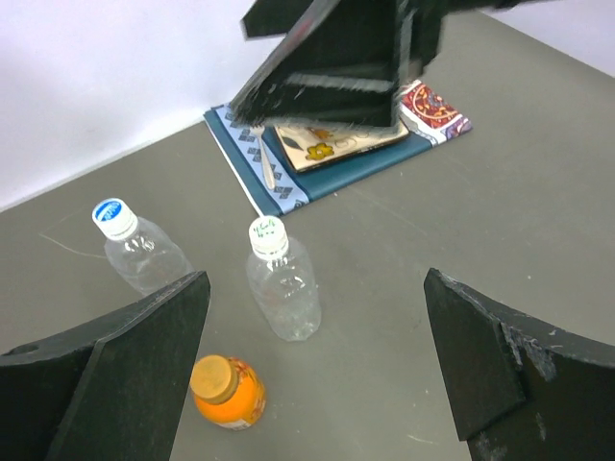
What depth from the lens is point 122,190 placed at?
63.5 cm

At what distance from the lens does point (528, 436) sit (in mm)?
82

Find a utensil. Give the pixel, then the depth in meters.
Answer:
[266, 161], 0.638 meters

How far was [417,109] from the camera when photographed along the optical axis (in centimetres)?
68.4

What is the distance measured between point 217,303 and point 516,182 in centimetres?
48.5

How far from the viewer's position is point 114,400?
82 millimetres

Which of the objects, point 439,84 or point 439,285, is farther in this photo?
point 439,84

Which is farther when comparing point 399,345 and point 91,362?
point 399,345

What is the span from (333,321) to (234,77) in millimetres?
519

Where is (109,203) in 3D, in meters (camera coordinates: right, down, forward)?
(-0.183, -0.025, 0.336)

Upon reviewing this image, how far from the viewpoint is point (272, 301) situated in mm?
363

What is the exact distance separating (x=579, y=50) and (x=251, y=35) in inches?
31.79

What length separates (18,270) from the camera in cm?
56.1

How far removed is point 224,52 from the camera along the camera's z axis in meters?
0.69

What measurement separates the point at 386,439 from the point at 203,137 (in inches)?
22.36

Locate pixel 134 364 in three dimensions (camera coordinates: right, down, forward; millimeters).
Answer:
(-43, 32, 90)

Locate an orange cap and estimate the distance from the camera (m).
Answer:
(213, 378), 0.338 m

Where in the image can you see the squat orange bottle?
(229, 392)

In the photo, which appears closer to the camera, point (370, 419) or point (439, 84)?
point (370, 419)

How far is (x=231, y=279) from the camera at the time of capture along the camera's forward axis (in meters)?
0.53
